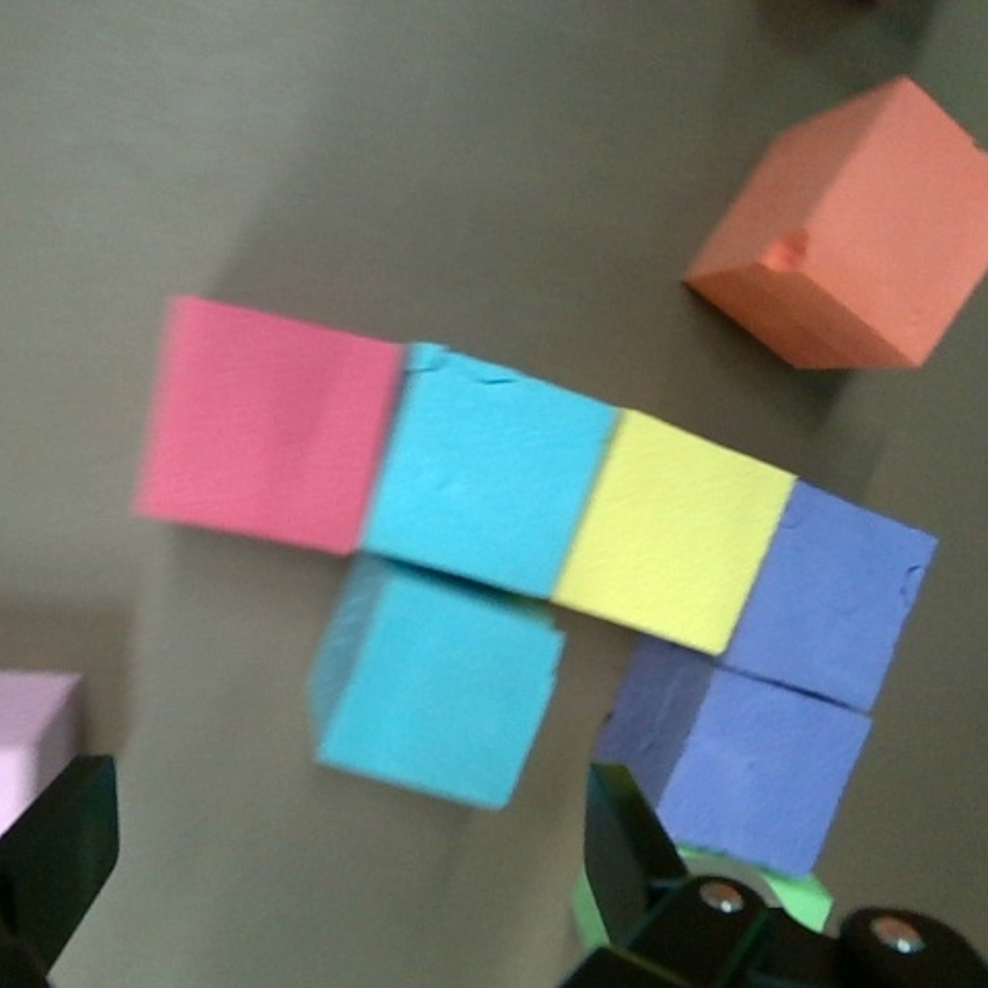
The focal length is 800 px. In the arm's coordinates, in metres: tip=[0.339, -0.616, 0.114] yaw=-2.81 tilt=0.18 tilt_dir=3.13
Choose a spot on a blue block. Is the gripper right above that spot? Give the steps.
Blue block: pixel (495, 451)
Spot straight below the gripper: (322, 652)
Offset right in the picture ≈ 0.048 m
Offset up in the picture ≈ 0.067 m
Picture right, in the arm's axes = (cos(yaw), sin(yaw)) = (cos(-2.81), sin(-2.81)) = (-0.946, -0.326)
Picture up, in the arm's axes = (-sin(yaw), cos(yaw)) = (0.326, -0.946)
Move = offset right × picture right + offset up × picture up = 0.048 × (-0.946, -0.326) + 0.067 × (0.326, -0.946) = (-0.024, -0.079) m
Goal = tip + move = (0.339, -0.616) + (-0.024, -0.079) = (0.315, -0.695) m
Length of the move = √((-0.024)² + (-0.079)²) = 0.083 m
Lined up (within 0.02 m)? 0.083 ≥ 0.02, so no
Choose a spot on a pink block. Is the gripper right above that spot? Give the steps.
Pink block: pixel (270, 406)
Spot straight below the gripper: (322, 652)
Offset right in the picture ≈ -0.012 m
Offset up in the picture ≈ 0.080 m
Picture right, in the arm's axes = (cos(yaw), sin(yaw)) = (cos(-2.81), sin(-2.81)) = (-0.946, -0.326)
Picture up, in the arm's axes = (-sin(yaw), cos(yaw)) = (0.326, -0.946)
Move = offset right × picture right + offset up × picture up = -0.012 × (-0.946, -0.326) + 0.080 × (0.326, -0.946) = (0.037, -0.072) m
Goal = tip + move = (0.339, -0.616) + (0.037, -0.072) = (0.376, -0.688) m
Length of the move = √(0.037² + (-0.072)²) = 0.081 m
Lined up (within 0.02 m)? 0.081 ≥ 0.02, so no
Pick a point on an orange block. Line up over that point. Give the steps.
Orange block: pixel (871, 221)
Spot straight below the gripper: (322, 652)
Offset right in the picture ≈ 0.163 m
Offset up in the picture ≈ 0.131 m
Picture right, in the arm's axes = (cos(yaw), sin(yaw)) = (cos(-2.81), sin(-2.81)) = (-0.946, -0.326)
Picture up, in the arm's axes = (-sin(yaw), cos(yaw)) = (0.326, -0.946)
Move = offset right × picture right + offset up × picture up = 0.163 × (-0.946, -0.326) + 0.131 × (0.326, -0.946) = (-0.111, -0.177) m
Goal = tip + move = (0.339, -0.616) + (-0.111, -0.177) = (0.228, -0.793) m
Length of the move = √((-0.111)² + (-0.177)²) = 0.209 m
Lined up before the move (within 0.02 m)? 0.209 ≥ 0.02, so no
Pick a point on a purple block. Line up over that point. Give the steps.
Purple block: pixel (742, 762)
Spot straight below the gripper: (322, 652)
Offset right in the picture ≈ 0.132 m
Offset up in the picture ≈ -0.036 m
Picture right, in the arm's axes = (cos(yaw), sin(yaw)) = (cos(-2.81), sin(-2.81)) = (-0.946, -0.326)
Picture up, in the arm's axes = (-sin(yaw), cos(yaw)) = (0.326, -0.946)
Move = offset right × picture right + offset up × picture up = 0.132 × (-0.946, -0.326) + (-0.036) × (0.326, -0.946) = (-0.137, -0.009) m
Goal = tip + move = (0.339, -0.616) + (-0.137, -0.009) = (0.202, -0.625) m
Length of the move = √((-0.137)² + (-0.009)²) = 0.137 m
Lined up before the move (within 0.02 m)? 0.137 ≥ 0.02, so no
